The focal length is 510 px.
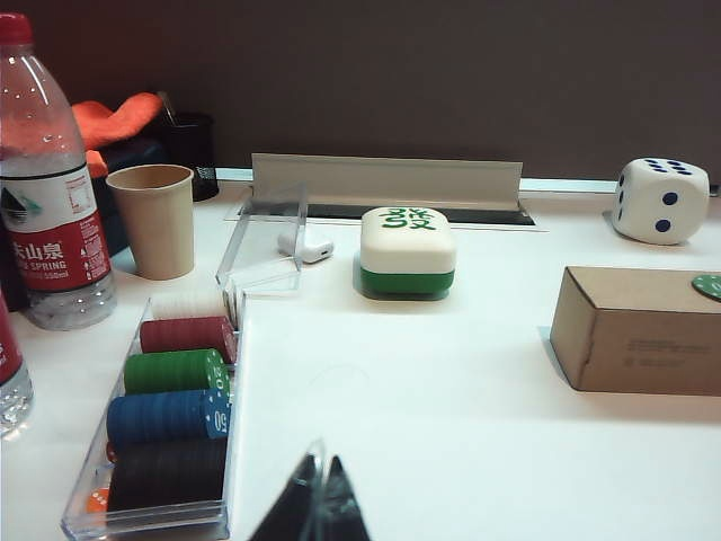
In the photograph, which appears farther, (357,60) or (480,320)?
(357,60)

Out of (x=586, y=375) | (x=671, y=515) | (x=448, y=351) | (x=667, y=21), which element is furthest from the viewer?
(x=667, y=21)

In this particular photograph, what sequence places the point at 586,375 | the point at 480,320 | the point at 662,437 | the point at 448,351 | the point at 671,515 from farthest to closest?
1. the point at 480,320
2. the point at 448,351
3. the point at 586,375
4. the point at 662,437
5. the point at 671,515

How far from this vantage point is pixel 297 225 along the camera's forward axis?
55.9 centimetres

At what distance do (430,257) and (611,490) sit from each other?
224mm

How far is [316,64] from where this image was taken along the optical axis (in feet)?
2.233

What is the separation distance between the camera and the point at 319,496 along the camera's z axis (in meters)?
0.279

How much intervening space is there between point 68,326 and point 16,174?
12.4 cm

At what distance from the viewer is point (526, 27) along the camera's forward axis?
2.147 ft

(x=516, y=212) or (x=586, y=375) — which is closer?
(x=586, y=375)

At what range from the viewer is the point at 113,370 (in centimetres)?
36.8

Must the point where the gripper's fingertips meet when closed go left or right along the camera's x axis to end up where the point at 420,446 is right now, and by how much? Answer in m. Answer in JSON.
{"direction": "right", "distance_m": 0.040}

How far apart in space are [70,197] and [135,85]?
1.288 ft

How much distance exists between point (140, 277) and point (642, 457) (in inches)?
17.25

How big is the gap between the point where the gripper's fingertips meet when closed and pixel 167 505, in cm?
18.3

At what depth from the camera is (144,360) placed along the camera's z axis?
316mm

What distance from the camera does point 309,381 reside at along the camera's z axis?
1.193ft

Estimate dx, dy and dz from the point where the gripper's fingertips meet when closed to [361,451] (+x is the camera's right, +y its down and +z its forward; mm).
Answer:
(4, 70, 213)

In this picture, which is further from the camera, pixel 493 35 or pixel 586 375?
pixel 493 35

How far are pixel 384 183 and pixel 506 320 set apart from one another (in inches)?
12.92

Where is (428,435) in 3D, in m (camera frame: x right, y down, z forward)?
(0.037, 0.103, 0.321)

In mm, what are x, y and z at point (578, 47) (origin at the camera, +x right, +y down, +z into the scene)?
(269, -290, 665)

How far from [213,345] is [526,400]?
0.714 ft

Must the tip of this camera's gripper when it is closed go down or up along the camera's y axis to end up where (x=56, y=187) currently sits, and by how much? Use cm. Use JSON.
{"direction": "up", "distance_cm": 9.8}

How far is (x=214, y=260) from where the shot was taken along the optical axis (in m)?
0.529

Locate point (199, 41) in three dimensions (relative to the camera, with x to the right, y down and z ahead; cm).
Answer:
(-22.1, -30.0, 66.9)

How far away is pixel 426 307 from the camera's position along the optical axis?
459 mm
